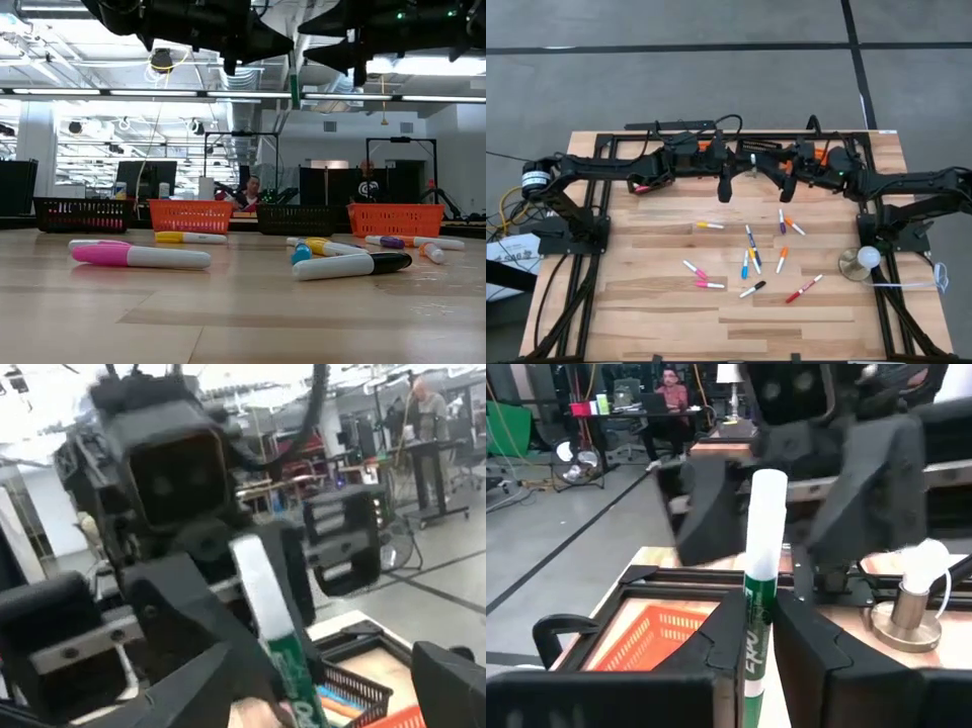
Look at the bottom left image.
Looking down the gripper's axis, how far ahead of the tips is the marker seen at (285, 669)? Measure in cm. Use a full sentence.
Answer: Measured along the approach axis, the fingertips are short of the marker seen at (285, 669) by 0.5 centimetres.
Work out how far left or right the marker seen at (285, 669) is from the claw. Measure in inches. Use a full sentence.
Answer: Taken left-right from the claw, the marker seen at (285, 669) is located 0.4 inches to the left.
